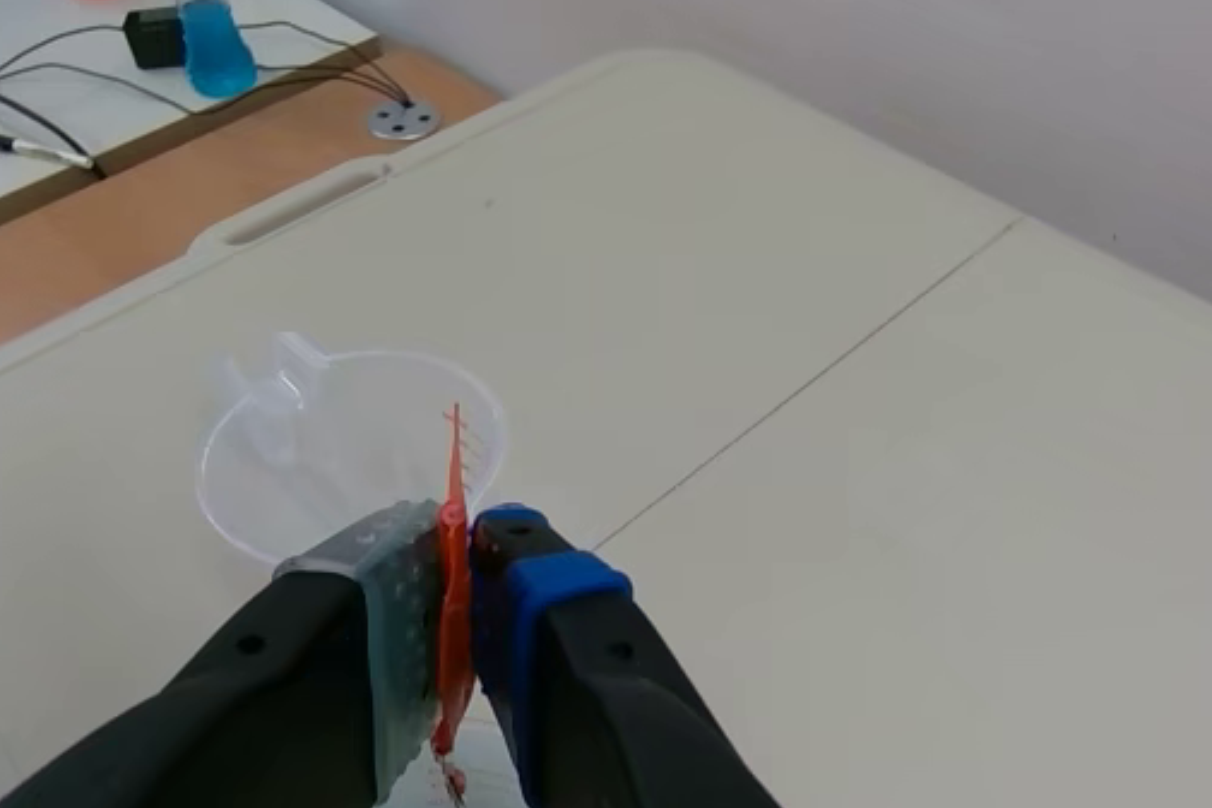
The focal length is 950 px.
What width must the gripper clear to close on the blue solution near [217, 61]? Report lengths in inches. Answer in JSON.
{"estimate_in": 2.3}
